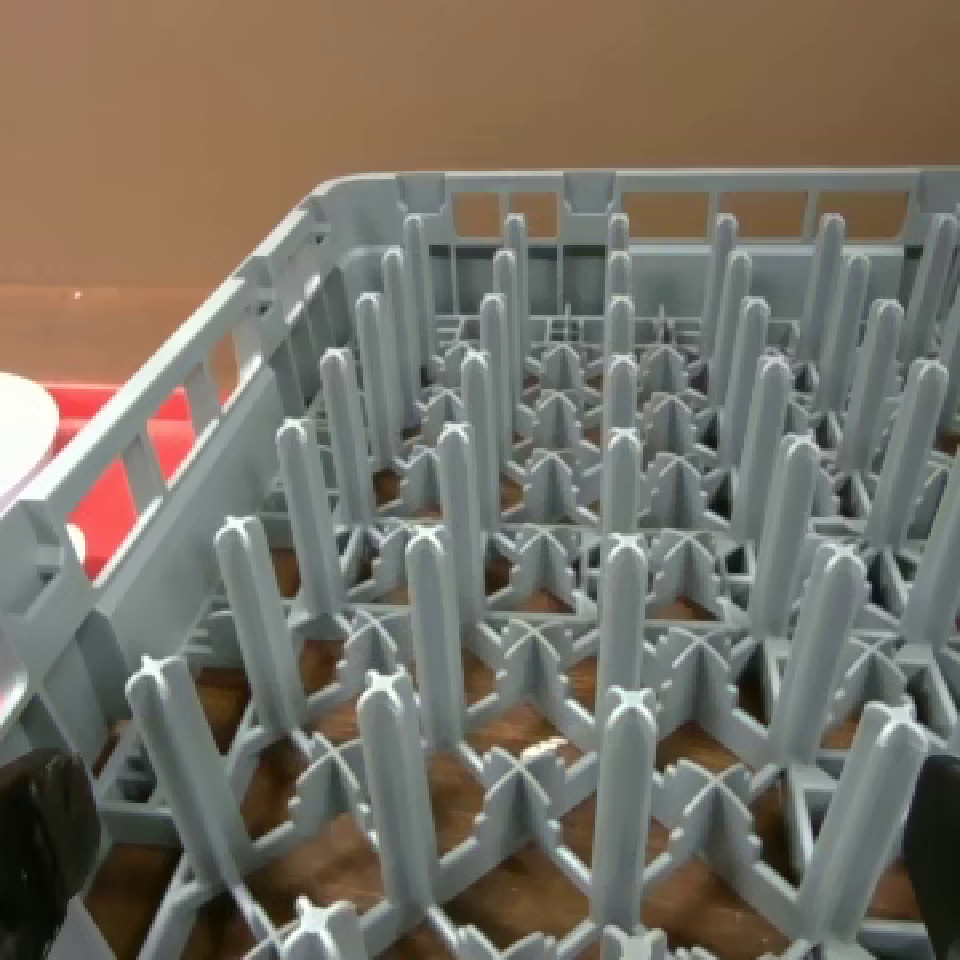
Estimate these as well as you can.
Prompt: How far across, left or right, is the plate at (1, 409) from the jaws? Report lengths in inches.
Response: 9.9 in left

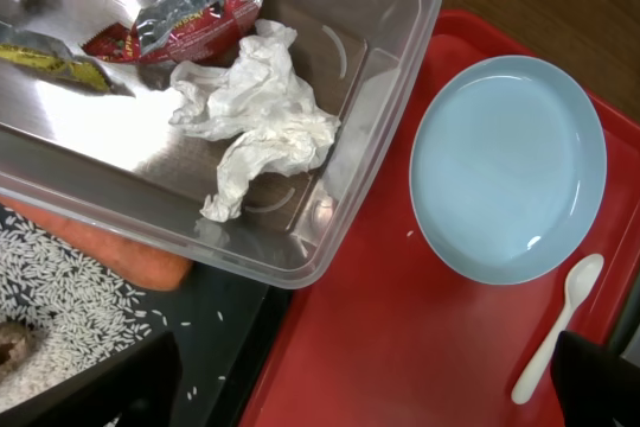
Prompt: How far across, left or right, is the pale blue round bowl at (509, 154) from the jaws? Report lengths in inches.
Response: 4.7 in right

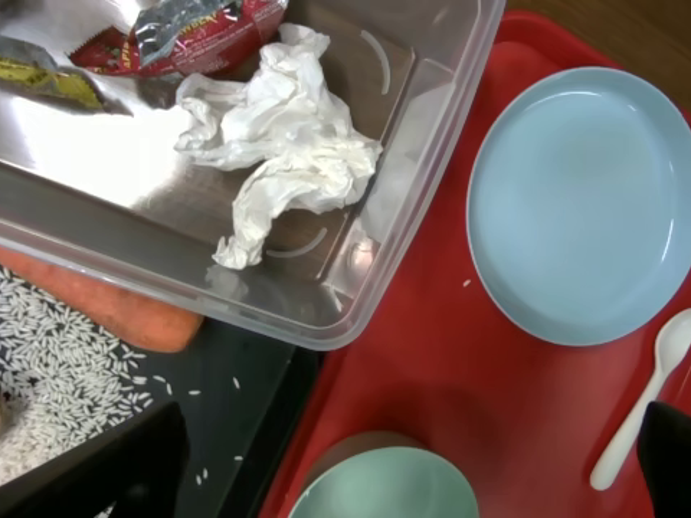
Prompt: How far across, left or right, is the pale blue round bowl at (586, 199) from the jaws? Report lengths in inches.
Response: 4.7 in right

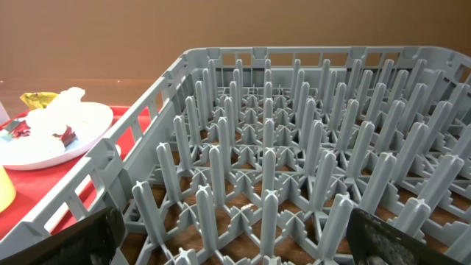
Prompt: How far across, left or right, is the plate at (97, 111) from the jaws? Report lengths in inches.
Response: 10.1 in left

